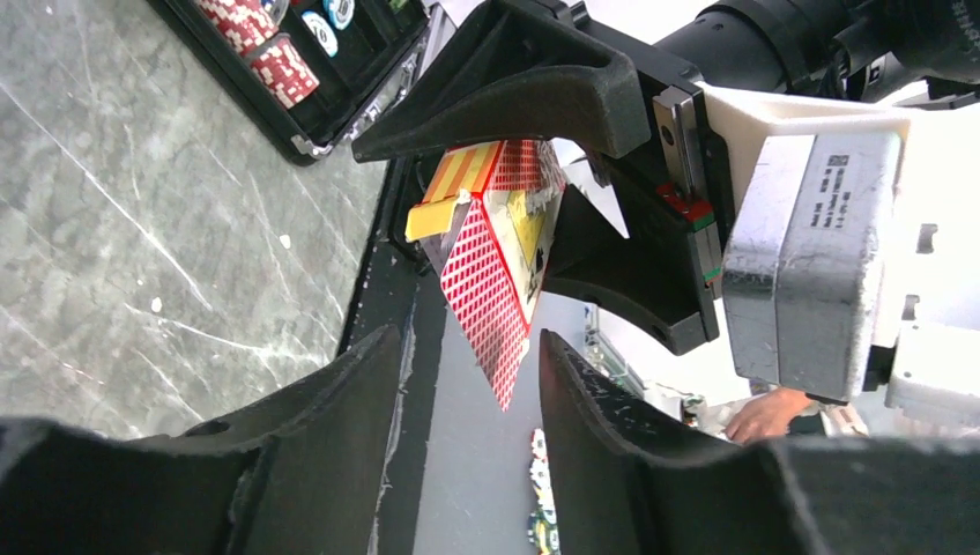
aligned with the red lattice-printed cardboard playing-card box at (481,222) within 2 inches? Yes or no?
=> yes
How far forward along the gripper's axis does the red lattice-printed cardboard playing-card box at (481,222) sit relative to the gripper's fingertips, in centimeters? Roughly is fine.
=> Approx. 2 centimeters.
